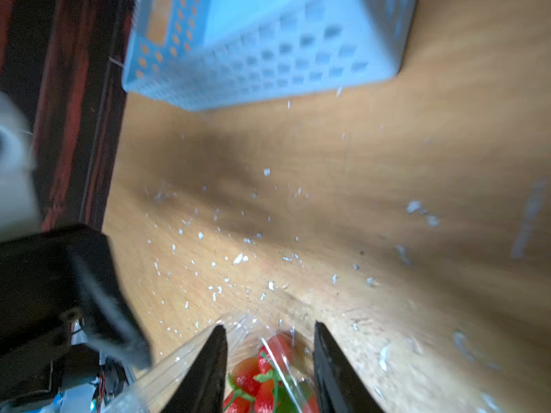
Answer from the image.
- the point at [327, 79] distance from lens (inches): 6.5
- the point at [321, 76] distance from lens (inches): 6.4
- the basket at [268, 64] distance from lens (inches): 6.4
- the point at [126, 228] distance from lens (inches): 17.7
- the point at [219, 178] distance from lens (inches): 10.1
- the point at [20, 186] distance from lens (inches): 4.0
